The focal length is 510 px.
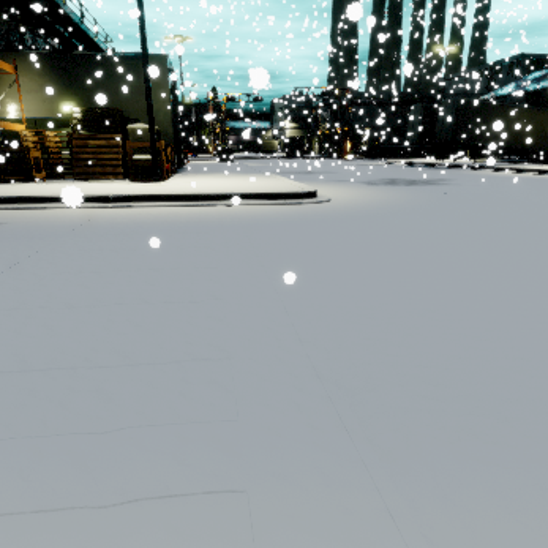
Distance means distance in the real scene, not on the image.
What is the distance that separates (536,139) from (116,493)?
135 feet

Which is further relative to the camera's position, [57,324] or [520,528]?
[57,324]

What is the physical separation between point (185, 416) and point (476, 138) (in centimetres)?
3820

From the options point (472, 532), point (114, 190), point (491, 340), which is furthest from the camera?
point (114, 190)

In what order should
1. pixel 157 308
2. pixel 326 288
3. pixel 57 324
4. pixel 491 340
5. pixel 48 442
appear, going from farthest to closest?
pixel 326 288 → pixel 157 308 → pixel 57 324 → pixel 491 340 → pixel 48 442

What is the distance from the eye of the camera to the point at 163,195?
42.9 feet

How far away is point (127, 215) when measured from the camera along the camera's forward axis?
1110cm

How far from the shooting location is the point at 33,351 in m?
3.44

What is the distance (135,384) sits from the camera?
2.90 meters

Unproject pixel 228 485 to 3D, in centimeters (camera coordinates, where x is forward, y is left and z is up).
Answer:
(194, 19, -86)

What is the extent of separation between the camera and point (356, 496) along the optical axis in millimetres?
1850

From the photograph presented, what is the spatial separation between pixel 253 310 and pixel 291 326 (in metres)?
0.52

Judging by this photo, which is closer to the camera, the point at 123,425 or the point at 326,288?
the point at 123,425

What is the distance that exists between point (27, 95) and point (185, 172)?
7267 millimetres

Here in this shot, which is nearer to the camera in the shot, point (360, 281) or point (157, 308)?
point (157, 308)

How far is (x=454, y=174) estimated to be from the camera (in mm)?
29073

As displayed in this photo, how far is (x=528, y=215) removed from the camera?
1072cm

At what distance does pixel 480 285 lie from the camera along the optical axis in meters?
5.08

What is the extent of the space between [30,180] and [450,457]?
21.8 m

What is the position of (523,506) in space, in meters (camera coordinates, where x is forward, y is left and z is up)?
(1.79, -0.96, -0.89)

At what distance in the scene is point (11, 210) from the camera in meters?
12.2

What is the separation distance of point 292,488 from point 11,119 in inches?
1029

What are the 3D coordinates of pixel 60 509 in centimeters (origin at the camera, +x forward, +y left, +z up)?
(183, 81, -90)
